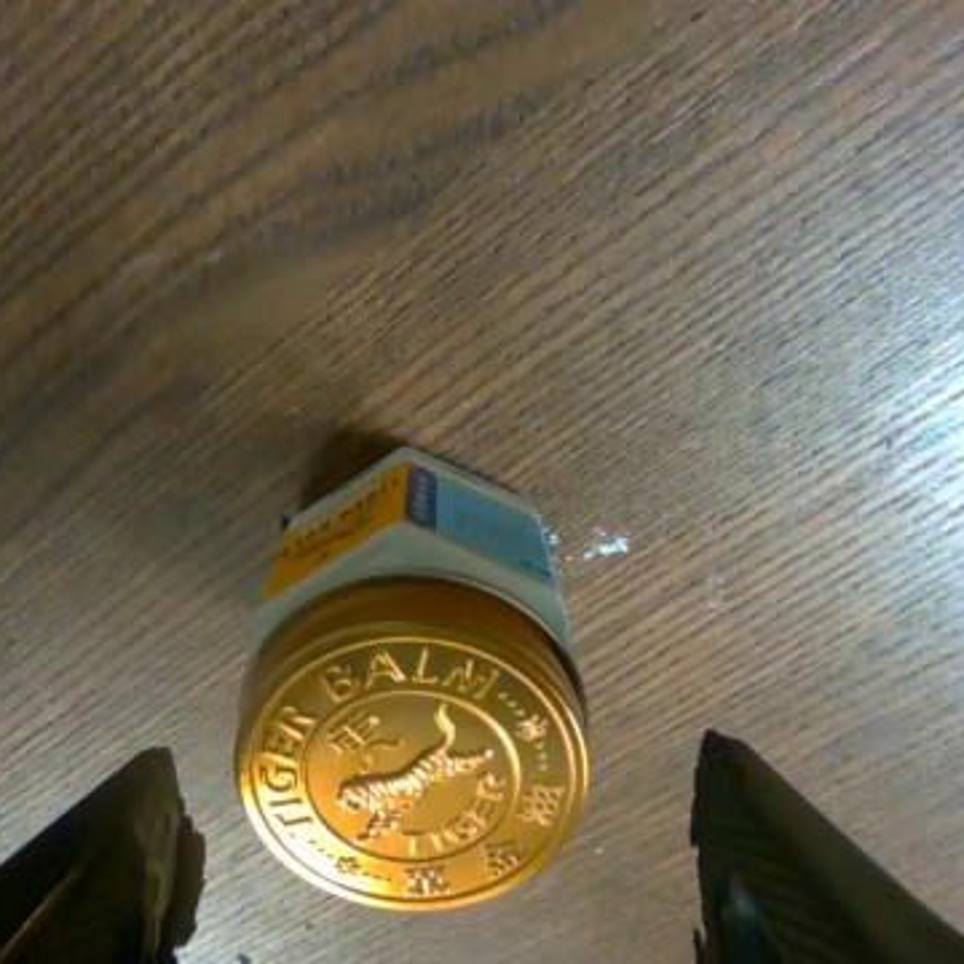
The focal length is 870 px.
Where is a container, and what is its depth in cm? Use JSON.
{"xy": [416, 767], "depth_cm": 9.2}
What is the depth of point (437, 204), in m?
0.122
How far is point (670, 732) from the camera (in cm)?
15.2
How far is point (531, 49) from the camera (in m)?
0.115
